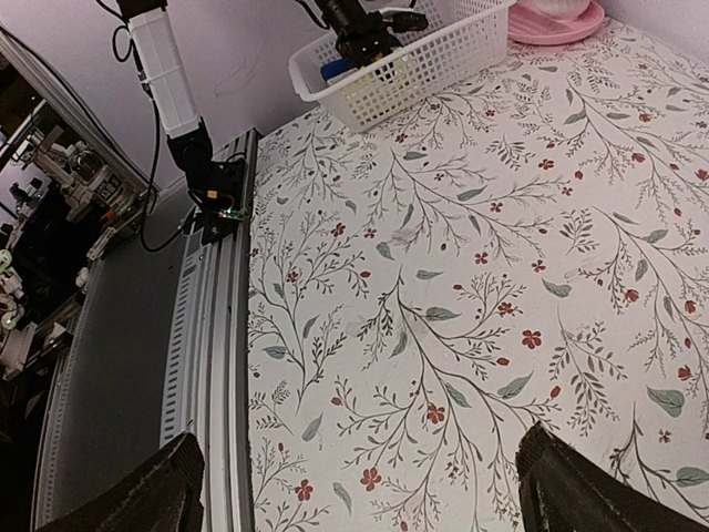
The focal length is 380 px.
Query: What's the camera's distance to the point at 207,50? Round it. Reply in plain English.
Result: The camera is separated from the point at 207,50 by 62 cm.
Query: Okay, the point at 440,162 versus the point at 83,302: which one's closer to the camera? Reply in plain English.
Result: Between the point at 83,302 and the point at 440,162, the nearer to the camera turns out to be the point at 440,162.
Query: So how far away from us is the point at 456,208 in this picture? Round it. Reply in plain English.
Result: The point at 456,208 sits 38 cm from the camera.
